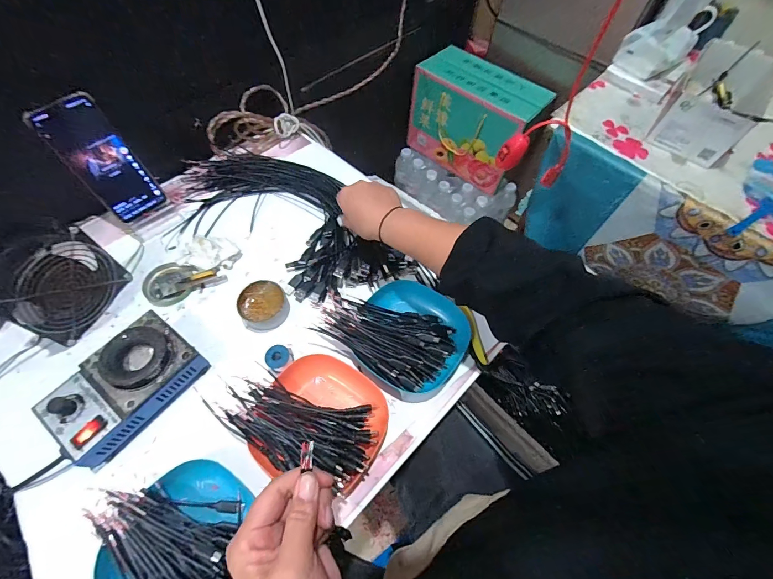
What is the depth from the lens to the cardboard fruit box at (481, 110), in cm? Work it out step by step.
Edge pixels: (416, 66), (523, 130)
True span across the line of sight ≈ 34.8 cm
Span in pixels = √((523 − 416)² + (130 − 66)²) = 125 px
Focal length ≈ 350 px
Distance = focal length × true span ÷ span in pixels = 350 × 34.8 ÷ 125 = 97.4 cm
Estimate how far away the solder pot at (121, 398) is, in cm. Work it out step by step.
Edge pixels: (59, 446), (179, 334)
True span across the line of sight ≈ 19.0 cm
Span in pixels = √((179 − 59)² + (446 − 334)²) = 164 px
Distance = focal length × true span ÷ span in pixels = 350 × 19.0 ÷ 164 = 40.5 cm
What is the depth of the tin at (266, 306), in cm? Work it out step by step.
Edge pixels: (236, 306), (289, 306)
True span across the line of sight ≈ 7.3 cm
Span in pixels = 289 − 236 = 53 px
Distance = focal length × true span ÷ span in pixels = 350 × 7.3 ÷ 53 = 48.2 cm
